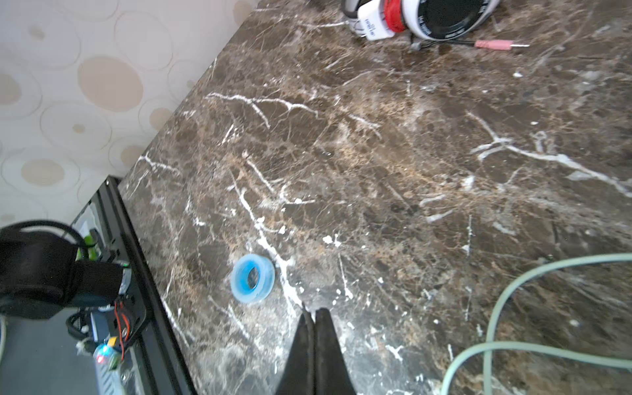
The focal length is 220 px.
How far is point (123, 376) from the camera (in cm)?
29.0
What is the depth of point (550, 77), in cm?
21.2
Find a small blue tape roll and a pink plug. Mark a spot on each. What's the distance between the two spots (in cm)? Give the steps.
Small blue tape roll: pixel (249, 295), depth ~ 24.2 cm
Pink plug: pixel (492, 44), depth ~ 24.1 cm
Difference across the image ~ 36.9 cm
Depth difference = 24.2 - 24.1 = 0.1 cm
Total distance = sqrt(difference across the image**2 + depth difference**2) = sqrt(36.9**2 + 0.1**2) = 36.9 cm
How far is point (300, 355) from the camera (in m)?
0.068
